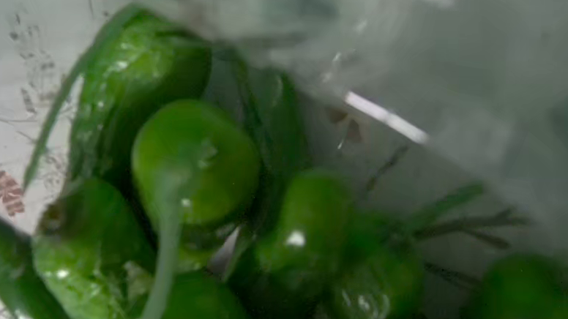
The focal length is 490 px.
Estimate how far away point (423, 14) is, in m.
0.086
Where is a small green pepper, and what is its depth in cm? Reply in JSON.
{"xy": [92, 253], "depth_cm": 8.5}
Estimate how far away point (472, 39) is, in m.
0.084
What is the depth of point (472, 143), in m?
0.090
